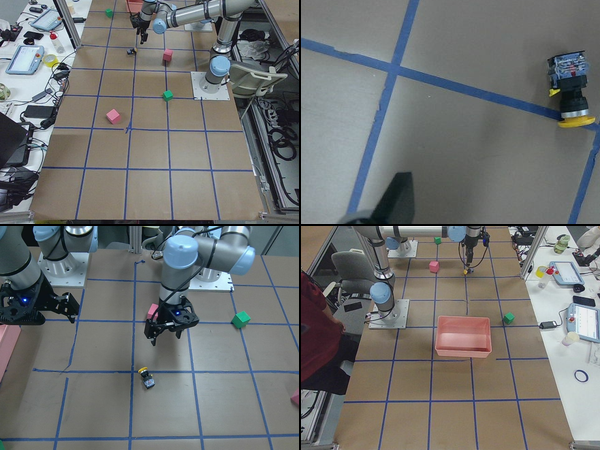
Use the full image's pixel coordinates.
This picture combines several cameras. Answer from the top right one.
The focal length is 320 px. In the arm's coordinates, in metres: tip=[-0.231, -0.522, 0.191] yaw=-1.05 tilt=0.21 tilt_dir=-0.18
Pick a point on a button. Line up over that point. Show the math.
Button: pixel (571, 94)
Where the gripper would land: (476, 130)
Offset right in the image ≈ 0.096 m
Offset up in the image ≈ 0.039 m
Image right, in the arm's axes = (cos(yaw), sin(yaw)) = (cos(-1.05), sin(-1.05)) = (0.498, -0.867)
Image up, in the arm's axes = (-sin(yaw), cos(yaw)) = (0.867, 0.498)
Move = offset right × image right + offset up × image up = 0.096 × (0.498, -0.867) + 0.039 × (0.867, 0.498) = (0.082, -0.064) m
New position = tip + move = (-0.231, -0.522) + (0.082, -0.064) = (-0.149, -0.586) m
Distance to move = √(0.082² + (-0.064)²) = 0.104 m
Already lined up (within 0.02 m)? 0.104 ≥ 0.02, so no
